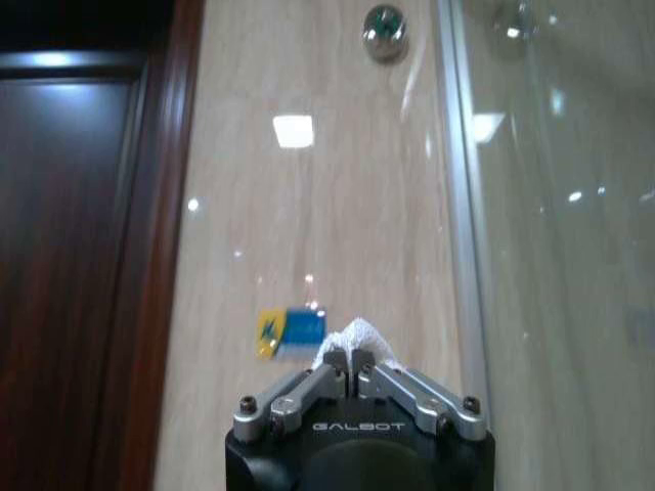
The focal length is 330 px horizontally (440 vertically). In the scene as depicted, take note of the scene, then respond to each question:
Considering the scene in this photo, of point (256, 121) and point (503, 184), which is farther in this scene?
point (256, 121)

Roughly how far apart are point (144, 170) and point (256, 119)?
29.8 centimetres

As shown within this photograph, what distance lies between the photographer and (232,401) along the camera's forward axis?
562 millimetres

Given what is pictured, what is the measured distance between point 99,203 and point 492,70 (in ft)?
2.866

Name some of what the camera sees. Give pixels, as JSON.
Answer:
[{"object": "towel", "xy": [354, 335]}]

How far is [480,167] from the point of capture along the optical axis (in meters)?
0.596

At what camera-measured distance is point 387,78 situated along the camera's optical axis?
68.6 centimetres

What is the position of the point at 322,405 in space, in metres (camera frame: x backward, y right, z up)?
(-0.153, -0.004, -0.054)

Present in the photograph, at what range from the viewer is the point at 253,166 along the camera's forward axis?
0.658 m

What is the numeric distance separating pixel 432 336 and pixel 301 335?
23.0 centimetres

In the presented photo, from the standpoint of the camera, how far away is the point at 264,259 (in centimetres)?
62.0

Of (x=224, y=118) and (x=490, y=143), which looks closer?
(x=490, y=143)

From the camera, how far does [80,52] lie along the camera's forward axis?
2.666 ft

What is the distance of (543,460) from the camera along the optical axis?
437 mm

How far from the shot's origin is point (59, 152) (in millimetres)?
790

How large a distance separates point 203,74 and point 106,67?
12.06 inches

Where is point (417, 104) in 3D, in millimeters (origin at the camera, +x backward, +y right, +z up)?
(-672, 175, 223)

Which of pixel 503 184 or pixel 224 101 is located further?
pixel 224 101
